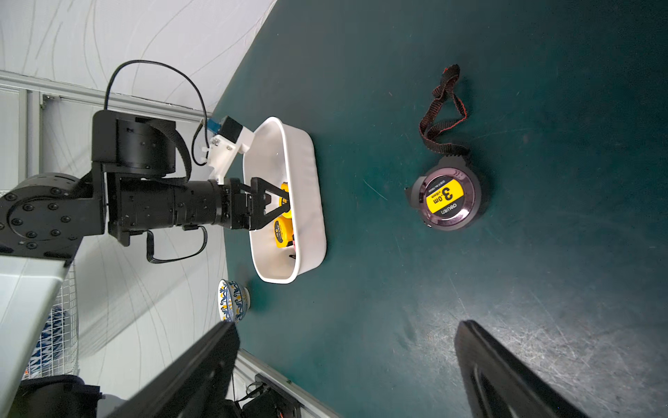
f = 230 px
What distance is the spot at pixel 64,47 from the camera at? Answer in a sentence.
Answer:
Seen from the camera, the spot at pixel 64,47 lies at a depth of 514 mm.
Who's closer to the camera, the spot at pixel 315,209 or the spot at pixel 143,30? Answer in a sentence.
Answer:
Weighing the spot at pixel 315,209 against the spot at pixel 143,30 for camera distance, the nearer is the spot at pixel 315,209.
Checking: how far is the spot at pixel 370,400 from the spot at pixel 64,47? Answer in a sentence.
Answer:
The segment joining the spot at pixel 370,400 and the spot at pixel 64,47 has a length of 885 mm.
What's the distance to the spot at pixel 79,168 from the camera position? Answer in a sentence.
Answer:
As far as I can tell, the spot at pixel 79,168 is 599 mm from the camera.
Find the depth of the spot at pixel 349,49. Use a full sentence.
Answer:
The distance from the camera to the spot at pixel 349,49 comes out to 341 mm.
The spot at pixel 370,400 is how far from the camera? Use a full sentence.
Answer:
The distance from the camera to the spot at pixel 370,400 comes out to 321 mm.
